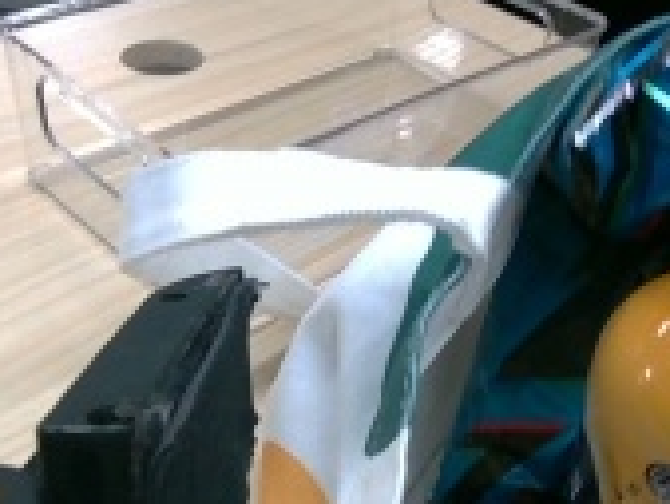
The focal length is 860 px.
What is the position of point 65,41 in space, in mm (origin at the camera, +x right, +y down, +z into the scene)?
(-161, -127, 543)

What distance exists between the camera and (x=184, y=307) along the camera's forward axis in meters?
0.093

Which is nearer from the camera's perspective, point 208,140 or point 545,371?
point 545,371

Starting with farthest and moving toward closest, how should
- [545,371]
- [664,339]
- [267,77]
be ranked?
[267,77] → [545,371] → [664,339]

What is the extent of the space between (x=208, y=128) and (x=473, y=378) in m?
0.273

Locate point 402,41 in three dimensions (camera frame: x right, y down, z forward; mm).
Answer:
(48, -144, 592)

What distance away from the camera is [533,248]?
23.2 cm

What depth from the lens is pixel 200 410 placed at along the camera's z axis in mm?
81

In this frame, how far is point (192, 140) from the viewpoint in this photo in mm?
465

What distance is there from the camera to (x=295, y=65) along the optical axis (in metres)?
0.548

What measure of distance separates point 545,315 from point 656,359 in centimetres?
6.7

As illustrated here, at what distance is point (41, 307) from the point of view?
0.357 m

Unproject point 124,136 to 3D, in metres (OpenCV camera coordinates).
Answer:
(-0.076, -0.042, 0.328)

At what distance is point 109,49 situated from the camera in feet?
1.780

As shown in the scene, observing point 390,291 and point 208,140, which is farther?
point 208,140

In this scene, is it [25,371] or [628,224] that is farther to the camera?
[25,371]

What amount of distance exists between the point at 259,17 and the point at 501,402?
0.424m

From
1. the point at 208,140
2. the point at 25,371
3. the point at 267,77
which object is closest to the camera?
the point at 25,371

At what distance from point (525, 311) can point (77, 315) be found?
0.637 feet

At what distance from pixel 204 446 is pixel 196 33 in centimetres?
52.0

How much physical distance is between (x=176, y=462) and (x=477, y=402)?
0.598 feet

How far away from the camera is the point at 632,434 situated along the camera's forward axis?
0.563 feet

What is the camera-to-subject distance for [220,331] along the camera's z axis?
0.296 ft
